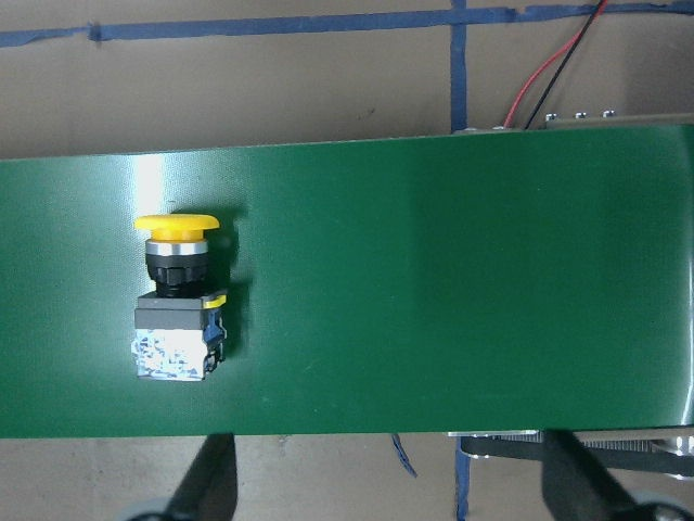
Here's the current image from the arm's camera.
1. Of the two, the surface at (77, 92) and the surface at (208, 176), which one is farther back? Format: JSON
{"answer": "surface at (77, 92)"}
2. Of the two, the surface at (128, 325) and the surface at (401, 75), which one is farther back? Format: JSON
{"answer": "surface at (401, 75)"}
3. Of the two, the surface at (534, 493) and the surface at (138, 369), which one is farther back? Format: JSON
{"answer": "surface at (534, 493)"}
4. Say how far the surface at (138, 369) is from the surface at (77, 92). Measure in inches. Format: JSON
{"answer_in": 8.0}
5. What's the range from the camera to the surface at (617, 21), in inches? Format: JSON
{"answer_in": 12.3}
